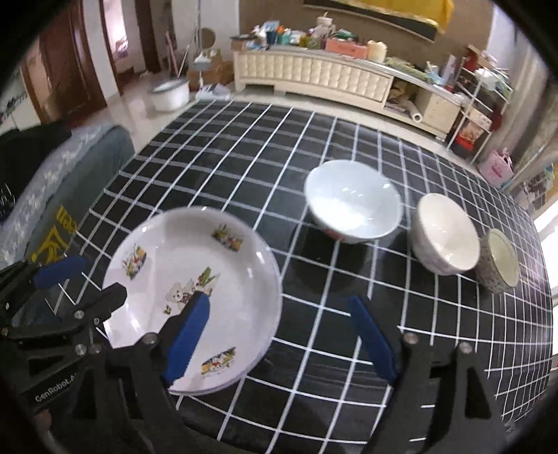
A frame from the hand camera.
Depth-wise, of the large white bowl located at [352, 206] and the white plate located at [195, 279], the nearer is the white plate.
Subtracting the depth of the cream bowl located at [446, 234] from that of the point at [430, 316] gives -0.039 metres.
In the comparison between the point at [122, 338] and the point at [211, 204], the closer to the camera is the point at [122, 338].
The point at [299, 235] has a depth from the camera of 0.255 metres.
